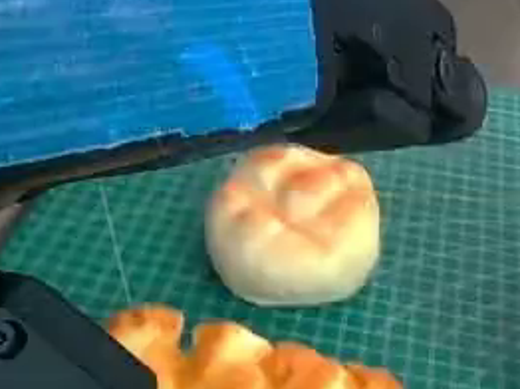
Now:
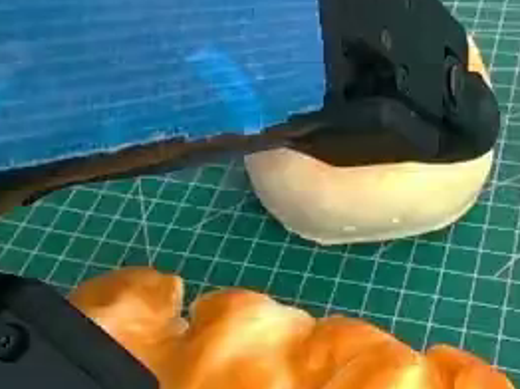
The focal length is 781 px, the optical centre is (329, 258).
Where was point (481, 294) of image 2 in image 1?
[370, 343]
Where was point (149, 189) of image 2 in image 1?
[127, 255]
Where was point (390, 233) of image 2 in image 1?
[309, 298]
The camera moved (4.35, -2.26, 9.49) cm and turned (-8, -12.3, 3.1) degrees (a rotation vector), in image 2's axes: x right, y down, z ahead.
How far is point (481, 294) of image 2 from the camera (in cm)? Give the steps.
Same point in image 1: (370, 343)
Lens distortion: small
Without the rotation = (370, 343) rotated by (8, 12.3, -3.1) degrees = (544, 227)
Disparity in y = 227 - 294 = -67 px
Pixels from centre = 227 - 258 = -31 px
Depth = (focal length * move down - pixels from centre * move ahead) / disparity = (781 * (-2.26) - (-31) * 9.49) / (-67) = (-1765.06 - (-294.19)) / (-67) = -1470.87 / (-67) = 22.0 cm
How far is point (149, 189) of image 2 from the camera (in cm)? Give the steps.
Same point in image 1: (127, 255)
Lens distortion: small
Without the rotation = (127, 255) rotated by (8, 12.3, -3.1) degrees = (295, 153)
Disparity in x = 295 - 149 = 146 px
Pixels from centre = 295 - 329 = -34 px
Depth = (focal length * move right - pixels from centre * move ahead) / disparity = (781 * 4.35 - (-34) * 9.49) / 146 = (3397.35 - (-322.66)) / 146 = 3720.01 / 146 = 25.5 cm
